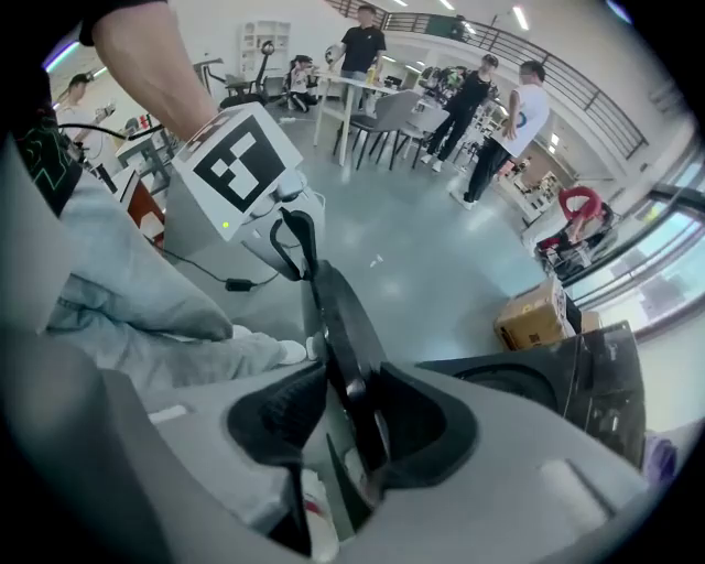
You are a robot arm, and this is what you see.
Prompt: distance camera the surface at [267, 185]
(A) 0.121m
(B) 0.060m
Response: A

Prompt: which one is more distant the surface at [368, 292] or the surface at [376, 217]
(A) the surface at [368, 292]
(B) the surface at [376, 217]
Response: B

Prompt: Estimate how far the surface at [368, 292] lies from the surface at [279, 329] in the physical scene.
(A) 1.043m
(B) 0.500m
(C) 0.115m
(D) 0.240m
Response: B

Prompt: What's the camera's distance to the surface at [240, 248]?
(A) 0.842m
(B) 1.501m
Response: A

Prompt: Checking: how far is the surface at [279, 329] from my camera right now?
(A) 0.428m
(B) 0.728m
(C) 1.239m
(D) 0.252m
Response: B

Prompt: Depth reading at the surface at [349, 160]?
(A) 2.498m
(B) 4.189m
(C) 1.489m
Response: C

